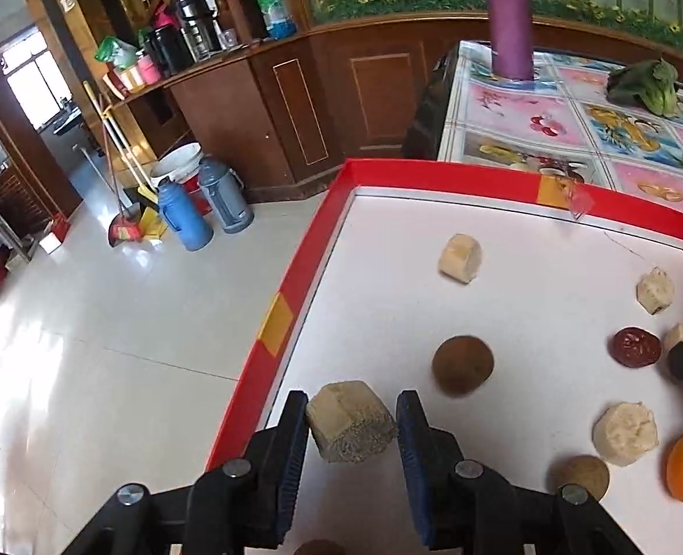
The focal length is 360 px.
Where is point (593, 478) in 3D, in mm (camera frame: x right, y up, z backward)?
(93, -71, -91)

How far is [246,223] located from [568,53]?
1.402 meters

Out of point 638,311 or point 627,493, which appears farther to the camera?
point 638,311

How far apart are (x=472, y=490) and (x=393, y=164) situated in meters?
0.196

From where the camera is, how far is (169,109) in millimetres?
1669

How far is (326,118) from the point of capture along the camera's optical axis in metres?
1.409

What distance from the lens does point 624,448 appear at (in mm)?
94

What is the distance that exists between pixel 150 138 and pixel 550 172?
1921 mm

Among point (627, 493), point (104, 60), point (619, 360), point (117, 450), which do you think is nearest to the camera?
point (627, 493)

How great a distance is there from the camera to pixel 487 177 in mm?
205

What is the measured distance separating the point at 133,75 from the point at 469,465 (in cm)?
183.0

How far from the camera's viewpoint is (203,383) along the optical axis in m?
1.081

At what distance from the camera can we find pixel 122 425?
1035mm

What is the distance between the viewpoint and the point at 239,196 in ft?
4.961

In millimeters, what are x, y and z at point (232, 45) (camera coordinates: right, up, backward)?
(-459, 989, -1227)

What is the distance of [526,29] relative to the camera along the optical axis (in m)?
0.349

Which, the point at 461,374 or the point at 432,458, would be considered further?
the point at 461,374

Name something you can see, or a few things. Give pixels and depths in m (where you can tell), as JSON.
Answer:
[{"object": "red-rimmed white tray", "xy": [296, 302], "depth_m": 0.174}, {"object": "tiled floor", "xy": [82, 348], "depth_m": 1.358}, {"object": "purple bottle", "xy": [509, 6]}, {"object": "beige chunk", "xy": [351, 429], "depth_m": 0.096}]
